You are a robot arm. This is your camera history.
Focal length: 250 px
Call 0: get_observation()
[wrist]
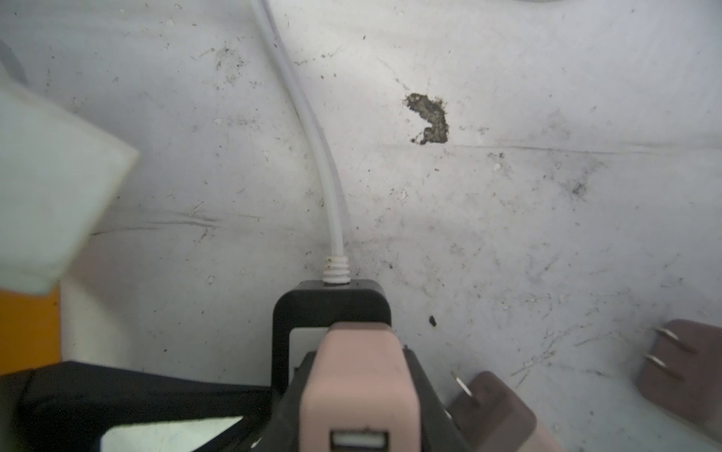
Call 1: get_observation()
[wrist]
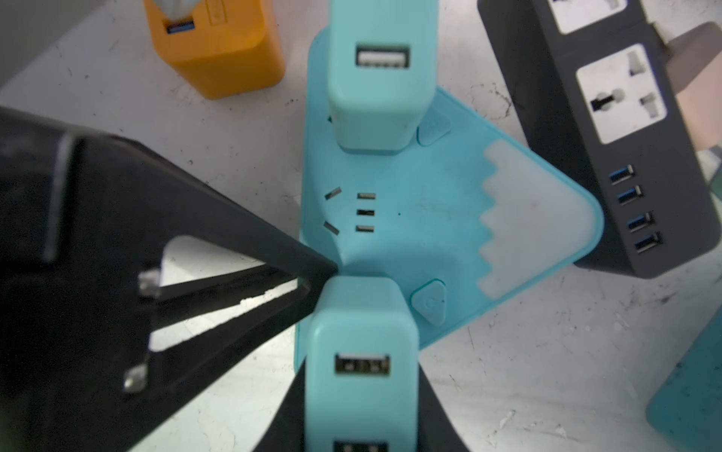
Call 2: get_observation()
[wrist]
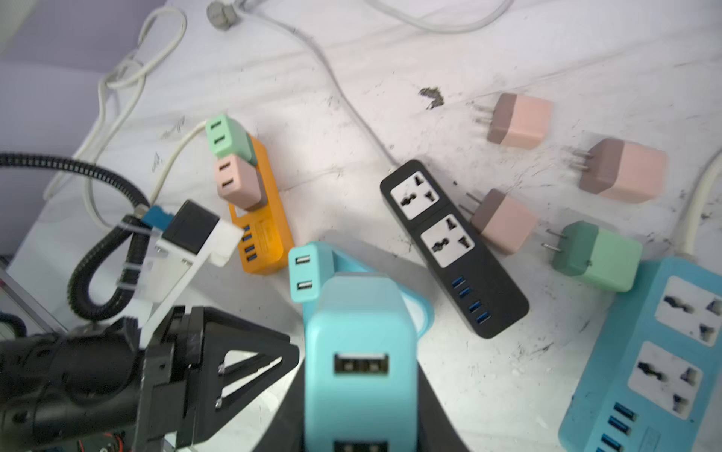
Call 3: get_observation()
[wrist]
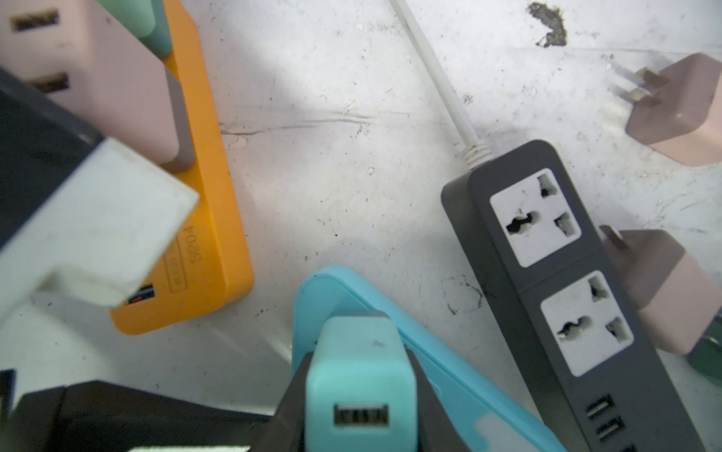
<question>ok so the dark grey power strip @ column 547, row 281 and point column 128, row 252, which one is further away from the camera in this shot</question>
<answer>the dark grey power strip @ column 547, row 281</answer>
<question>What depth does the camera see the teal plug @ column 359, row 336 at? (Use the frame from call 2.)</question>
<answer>0.057 metres</answer>
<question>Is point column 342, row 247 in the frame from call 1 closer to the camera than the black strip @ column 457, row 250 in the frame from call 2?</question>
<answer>yes</answer>
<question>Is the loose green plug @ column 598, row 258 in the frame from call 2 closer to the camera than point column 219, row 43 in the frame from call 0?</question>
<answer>no</answer>
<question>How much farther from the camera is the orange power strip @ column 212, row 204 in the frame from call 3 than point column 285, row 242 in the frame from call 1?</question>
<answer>0.031 metres</answer>
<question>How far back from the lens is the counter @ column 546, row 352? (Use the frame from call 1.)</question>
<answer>0.145 metres</answer>
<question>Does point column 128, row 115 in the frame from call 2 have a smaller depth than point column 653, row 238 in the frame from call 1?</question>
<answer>no</answer>
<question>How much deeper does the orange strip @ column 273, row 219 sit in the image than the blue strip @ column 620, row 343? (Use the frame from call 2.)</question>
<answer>0.084 metres</answer>
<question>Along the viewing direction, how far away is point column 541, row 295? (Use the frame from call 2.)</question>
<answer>0.228 metres</answer>
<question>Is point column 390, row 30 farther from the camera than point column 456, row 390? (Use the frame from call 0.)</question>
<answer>yes</answer>
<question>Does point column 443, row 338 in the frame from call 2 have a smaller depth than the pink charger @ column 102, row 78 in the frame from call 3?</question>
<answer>no</answer>
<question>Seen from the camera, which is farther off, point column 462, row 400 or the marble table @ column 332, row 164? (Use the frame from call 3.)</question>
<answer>the marble table @ column 332, row 164</answer>
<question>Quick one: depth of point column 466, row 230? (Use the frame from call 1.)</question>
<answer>0.097 metres</answer>
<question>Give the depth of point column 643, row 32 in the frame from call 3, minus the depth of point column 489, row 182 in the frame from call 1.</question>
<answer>0.069 metres</answer>
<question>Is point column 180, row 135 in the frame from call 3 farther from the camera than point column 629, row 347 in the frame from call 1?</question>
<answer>no</answer>
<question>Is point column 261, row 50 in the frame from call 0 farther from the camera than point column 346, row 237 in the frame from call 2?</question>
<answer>no</answer>
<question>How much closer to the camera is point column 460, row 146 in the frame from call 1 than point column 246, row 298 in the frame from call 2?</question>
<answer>0.194 metres</answer>
